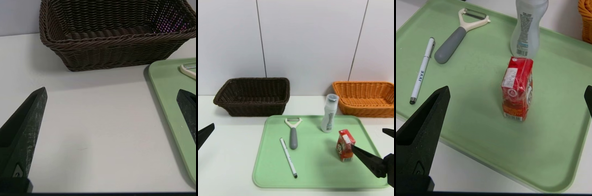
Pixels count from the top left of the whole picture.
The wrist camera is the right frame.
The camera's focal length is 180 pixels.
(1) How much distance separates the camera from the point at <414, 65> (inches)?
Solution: 12.8in, roughly.
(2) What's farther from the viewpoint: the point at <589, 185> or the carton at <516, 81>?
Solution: It's the point at <589, 185>.
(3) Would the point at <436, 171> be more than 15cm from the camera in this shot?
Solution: yes
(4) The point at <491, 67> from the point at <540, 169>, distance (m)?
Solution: Around 0.183m.
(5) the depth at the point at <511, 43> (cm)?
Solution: It's about 30.7cm away.
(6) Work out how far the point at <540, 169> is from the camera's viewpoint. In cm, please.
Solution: About 23.8cm from the camera.
